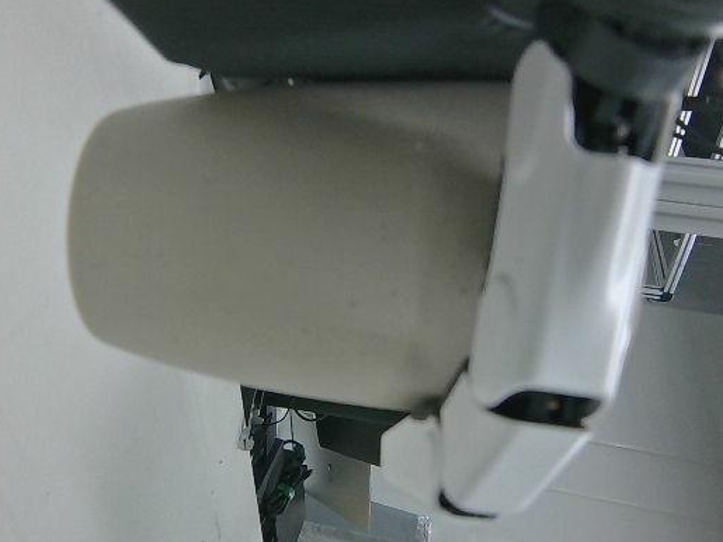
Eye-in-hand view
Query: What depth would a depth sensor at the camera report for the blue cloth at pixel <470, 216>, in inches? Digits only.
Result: no blue cloth in this image
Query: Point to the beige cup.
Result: <287, 245>
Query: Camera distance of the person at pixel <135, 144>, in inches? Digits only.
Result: no person visible
